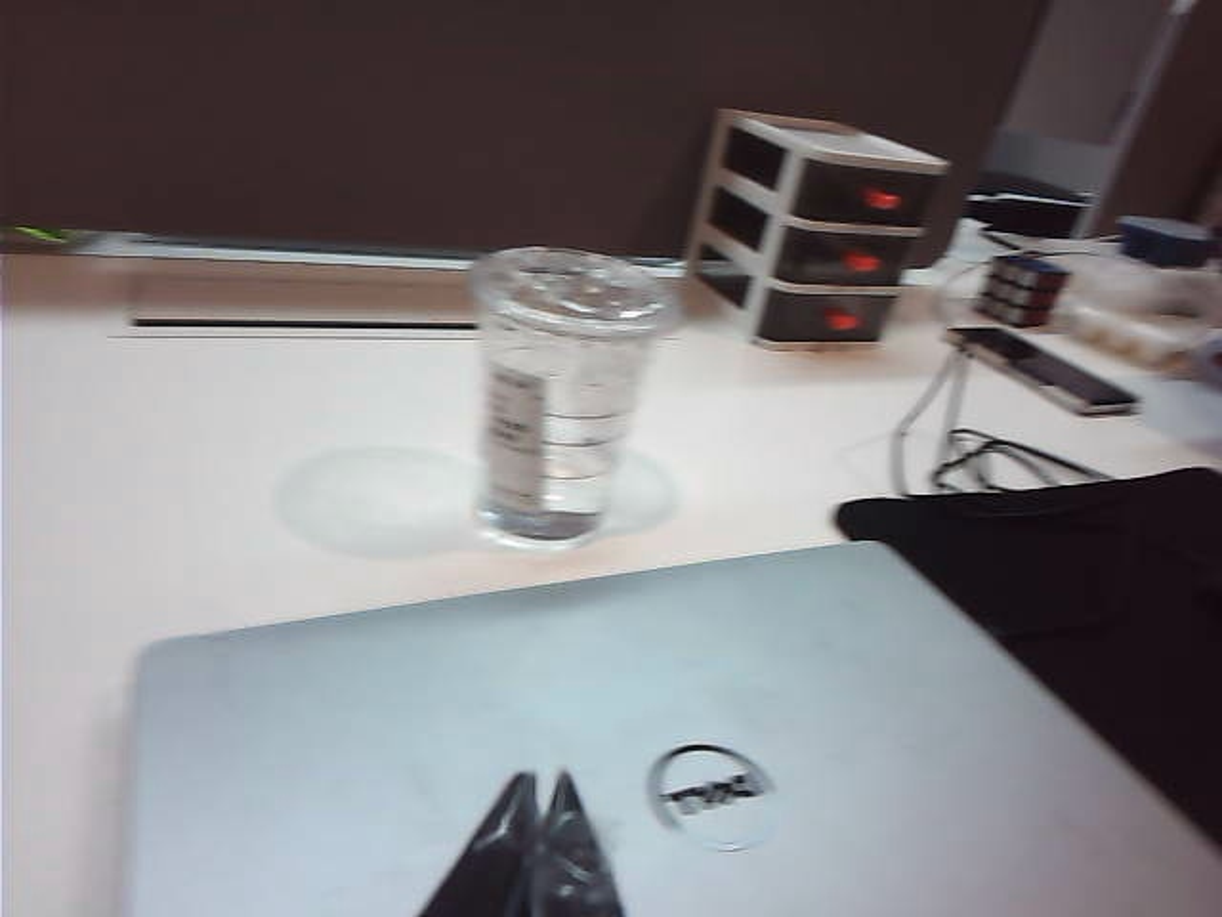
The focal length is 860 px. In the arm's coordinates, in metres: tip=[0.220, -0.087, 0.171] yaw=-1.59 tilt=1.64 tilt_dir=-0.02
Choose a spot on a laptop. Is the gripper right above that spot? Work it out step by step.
Laptop: pixel (380, 746)
Going straight down, the gripper lands: below the picture
Offset right in the picture ≈ -0.049 m
Offset up in the picture ≈ 0.133 m
Picture right, in the arm's axes = (cos(yaw), sin(yaw)) = (cos(-1.59), sin(-1.59)) = (-0.019, -1.000)
Picture up, in the arm's axes = (-sin(yaw), cos(yaw)) = (1.000, -0.019)
Move = offset right * picture right + offset up * picture up = -0.049 * (-0.019, -1.000) + 0.133 * (1.000, -0.019) = (0.134, 0.046) m
Goal = tip + move = (0.220, -0.087) + (0.134, 0.046) = (0.354, -0.041) m
Length of the move = sqrt(0.134^2 + 0.046^2) = 0.142 m
Lined up (within 0.02 m)? 0.142 >= 0.02, so no
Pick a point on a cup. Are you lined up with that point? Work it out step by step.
Cup: pixel (560, 400)
Going straight down, the gripper lands: below the picture
Offset right in the picture ≈ -0.011 m
Offset up in the picture ≈ 0.270 m
Picture right, in the arm's axes = (cos(yaw), sin(yaw)) = (cos(-1.59), sin(-1.59)) = (-0.019, -1.000)
Picture up, in the arm's axes = (-sin(yaw), cos(yaw)) = (1.000, -0.019)
Move = offset right * picture right + offset up * picture up = -0.011 * (-0.019, -1.000) + 0.270 * (1.000, -0.019) = (0.270, 0.006) m
Goal = tip + move = (0.220, -0.087) + (0.270, 0.006) = (0.490, -0.081) m
Length of the move = sqrt(0.270^2 + 0.006^2) = 0.270 m
Lined up (within 0.02 m)? 0.270 >= 0.02, so no
